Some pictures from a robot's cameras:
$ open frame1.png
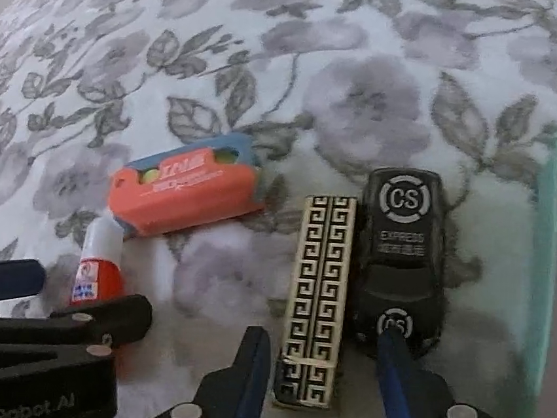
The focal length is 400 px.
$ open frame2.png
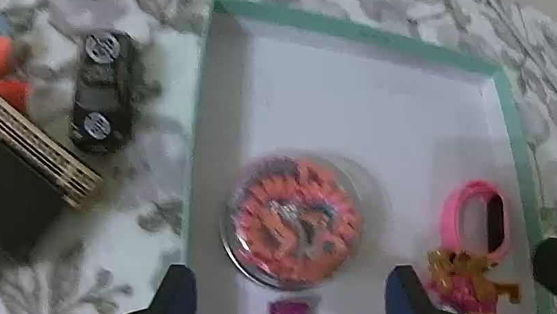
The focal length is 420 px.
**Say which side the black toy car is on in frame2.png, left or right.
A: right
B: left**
B

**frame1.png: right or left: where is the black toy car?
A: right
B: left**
A

